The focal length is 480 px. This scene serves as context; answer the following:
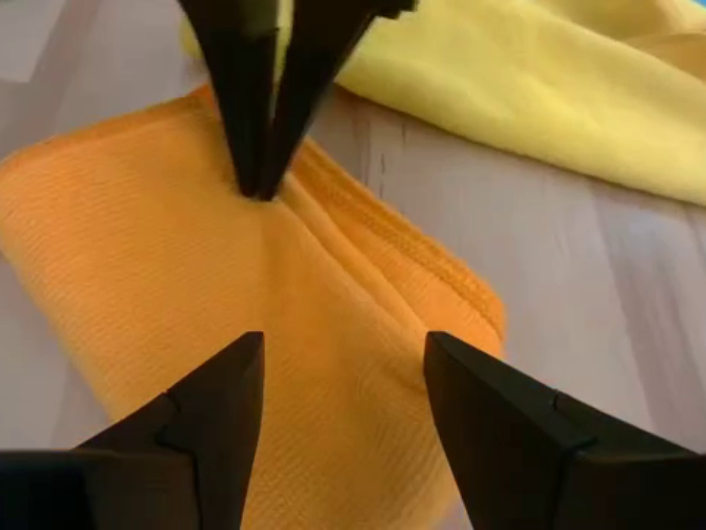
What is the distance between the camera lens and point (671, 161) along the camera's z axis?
238mm

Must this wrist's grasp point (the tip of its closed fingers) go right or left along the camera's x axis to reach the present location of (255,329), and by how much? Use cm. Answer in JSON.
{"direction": "left", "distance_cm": 2.9}

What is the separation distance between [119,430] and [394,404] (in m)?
0.086

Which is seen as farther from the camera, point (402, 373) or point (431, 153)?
point (431, 153)

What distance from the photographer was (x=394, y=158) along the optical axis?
8.37 inches

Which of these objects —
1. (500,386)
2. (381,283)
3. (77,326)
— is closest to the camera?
(500,386)

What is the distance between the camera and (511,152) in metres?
0.231

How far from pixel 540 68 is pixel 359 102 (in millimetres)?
87

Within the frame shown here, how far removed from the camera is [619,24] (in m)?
0.255

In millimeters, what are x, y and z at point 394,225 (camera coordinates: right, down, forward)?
(14, -14, 171)

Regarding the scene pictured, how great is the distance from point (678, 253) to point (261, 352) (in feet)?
0.710

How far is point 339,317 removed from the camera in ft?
0.477

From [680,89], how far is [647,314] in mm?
115

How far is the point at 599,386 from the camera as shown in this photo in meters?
0.188

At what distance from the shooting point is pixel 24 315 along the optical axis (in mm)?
142

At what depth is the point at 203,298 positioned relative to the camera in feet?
0.468

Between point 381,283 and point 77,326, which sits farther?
point 381,283

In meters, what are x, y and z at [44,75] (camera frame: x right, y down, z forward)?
(-0.127, -0.078, 0.184)

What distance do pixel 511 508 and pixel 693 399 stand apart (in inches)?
6.46

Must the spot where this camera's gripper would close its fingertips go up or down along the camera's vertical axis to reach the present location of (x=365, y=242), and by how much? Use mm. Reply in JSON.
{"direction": "up", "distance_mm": 27}

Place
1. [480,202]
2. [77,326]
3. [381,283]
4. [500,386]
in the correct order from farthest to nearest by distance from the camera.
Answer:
[480,202] > [381,283] > [77,326] > [500,386]

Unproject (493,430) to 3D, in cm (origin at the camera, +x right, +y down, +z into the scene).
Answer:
(2.2, 2.6, 7.9)

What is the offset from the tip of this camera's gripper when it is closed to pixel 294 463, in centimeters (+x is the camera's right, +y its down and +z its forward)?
(-1.5, 3.4, 1.7)

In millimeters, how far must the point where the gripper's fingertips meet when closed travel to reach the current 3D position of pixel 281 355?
38

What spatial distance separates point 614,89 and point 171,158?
0.208 metres

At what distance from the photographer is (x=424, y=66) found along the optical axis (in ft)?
0.694

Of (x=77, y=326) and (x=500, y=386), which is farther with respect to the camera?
(x=77, y=326)
